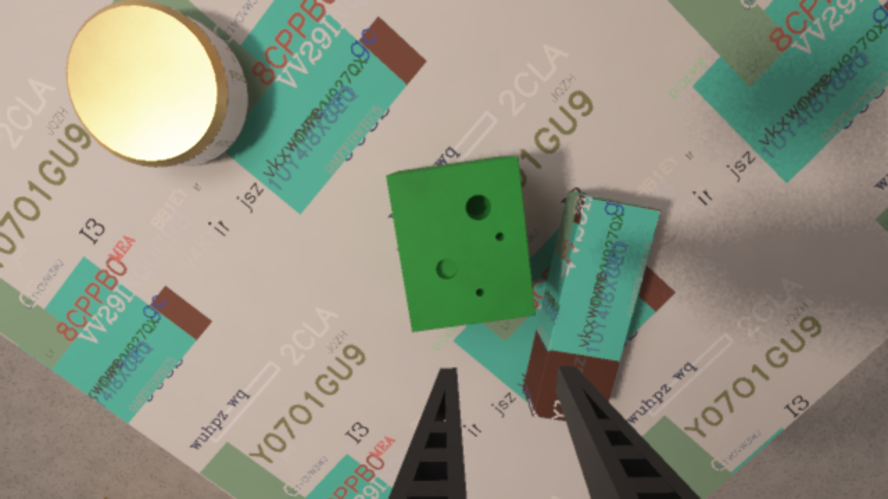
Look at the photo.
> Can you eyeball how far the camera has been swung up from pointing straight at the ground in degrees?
12°
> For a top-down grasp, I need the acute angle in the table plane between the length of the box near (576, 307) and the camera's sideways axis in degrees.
80°
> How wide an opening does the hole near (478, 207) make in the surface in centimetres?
1.3 centimeters
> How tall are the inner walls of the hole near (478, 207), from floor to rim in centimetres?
1.9 centimeters
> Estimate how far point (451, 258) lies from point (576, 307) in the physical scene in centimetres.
8.6 centimeters
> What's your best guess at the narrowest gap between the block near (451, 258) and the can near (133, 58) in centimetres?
9.5 centimeters
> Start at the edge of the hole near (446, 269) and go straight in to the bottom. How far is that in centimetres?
0.4 centimeters
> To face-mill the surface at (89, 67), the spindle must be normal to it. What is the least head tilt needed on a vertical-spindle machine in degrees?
0°
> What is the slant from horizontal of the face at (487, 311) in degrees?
0°
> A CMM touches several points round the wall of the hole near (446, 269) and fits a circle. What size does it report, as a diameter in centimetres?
1.1 centimeters
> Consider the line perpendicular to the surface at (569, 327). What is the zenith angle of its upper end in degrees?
0°
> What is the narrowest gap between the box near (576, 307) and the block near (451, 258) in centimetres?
2.0 centimeters
